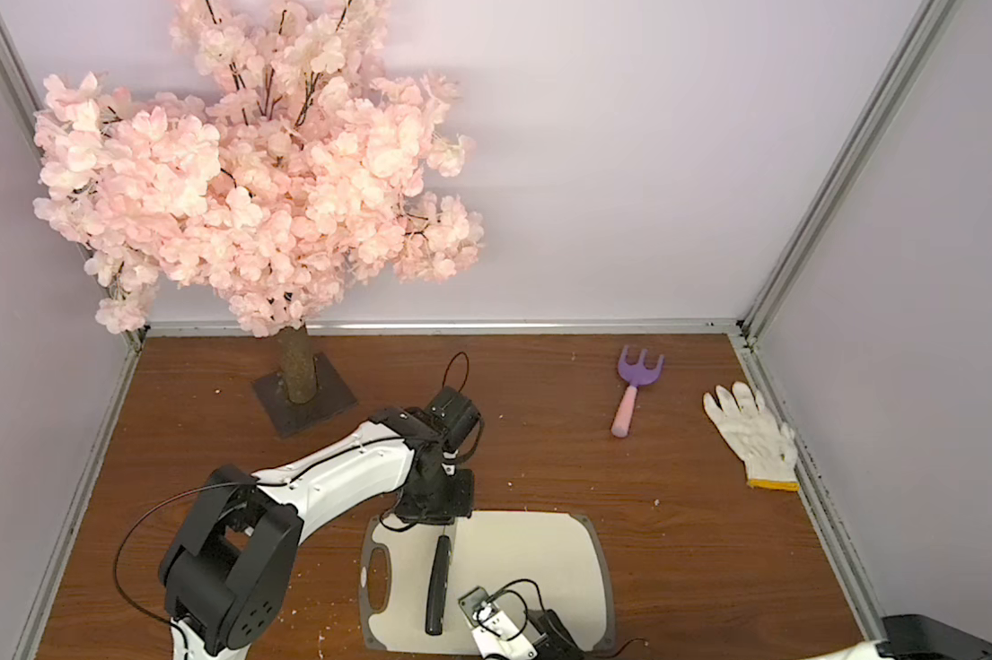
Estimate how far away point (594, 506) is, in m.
0.992
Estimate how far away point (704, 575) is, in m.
0.929
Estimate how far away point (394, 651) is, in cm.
85.8
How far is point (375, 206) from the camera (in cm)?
70.9
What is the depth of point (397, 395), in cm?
114.1
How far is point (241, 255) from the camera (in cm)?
74.2
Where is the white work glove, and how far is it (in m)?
(767, 449), 1.052 m
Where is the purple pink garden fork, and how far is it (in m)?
(636, 375), 1.147 m
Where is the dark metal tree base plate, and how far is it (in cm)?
(332, 397), 113.9 cm
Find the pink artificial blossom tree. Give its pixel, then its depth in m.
(266, 182), 0.735 m
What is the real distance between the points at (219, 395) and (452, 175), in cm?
64.1
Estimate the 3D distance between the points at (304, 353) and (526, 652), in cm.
55.8
